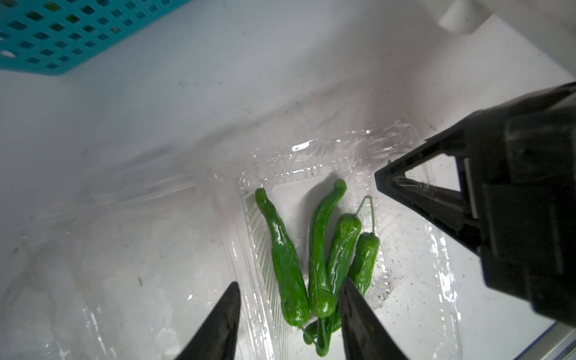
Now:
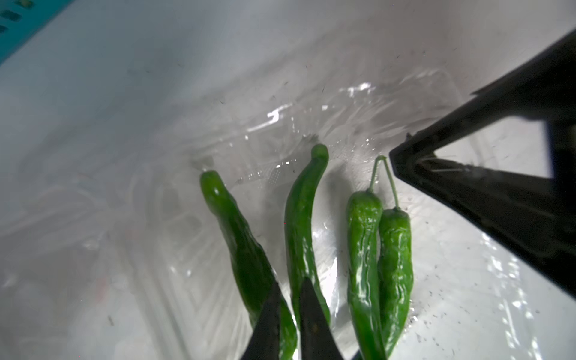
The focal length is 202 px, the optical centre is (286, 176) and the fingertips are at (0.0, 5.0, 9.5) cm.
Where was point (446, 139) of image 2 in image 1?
[410, 165]
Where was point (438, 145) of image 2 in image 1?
[406, 168]
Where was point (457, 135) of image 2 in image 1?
[417, 162]
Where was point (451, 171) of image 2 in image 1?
[412, 186]
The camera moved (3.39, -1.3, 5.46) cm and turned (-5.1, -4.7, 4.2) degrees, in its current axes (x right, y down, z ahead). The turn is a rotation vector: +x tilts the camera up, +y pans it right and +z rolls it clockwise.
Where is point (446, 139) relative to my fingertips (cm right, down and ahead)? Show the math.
Same point in image 1: (410, 165)
Lens distortion: small, but non-square pixels can throw off triangulation
Depth ≈ 8.0 cm
Right of the camera = (x − centre x) × depth ÷ focal length = (446 − 286) × 8.0 ÷ 202 = 6.3 cm
Down from the camera = (y − centre y) × depth ÷ focal length = (139 − 176) × 8.0 ÷ 202 = -1.5 cm
From the fingertips = (right, down, depth) − fingertips = (6.3, -1.5, 8.0) − (0.0, 5.0, 9.5) = (6.3, -6.5, -1.5) cm
Between the fingers? no
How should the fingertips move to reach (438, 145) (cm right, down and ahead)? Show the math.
Same point in image 1: (406, 168)
Lens distortion: small
Without the rotation = (406, 168) rotated by (5.1, 4.7, -4.2) degrees = (429, 139)
Parallax in x = 429 − 438 = -9 px, too small to triangulate
Depth ≈ 8.4 cm
Right of the camera = (x − centre x) × depth ÷ focal length = (438 − 286) × 8.4 ÷ 202 = 6.3 cm
Down from the camera = (y − centre y) × depth ÷ focal length = (145 − 176) × 8.4 ÷ 202 = -1.3 cm
From the fingertips = (right, down, depth) − fingertips = (6.3, -1.3, 8.4) − (0.0, 5.0, 9.5) = (6.3, -6.3, -1.1) cm
Between the fingers? no
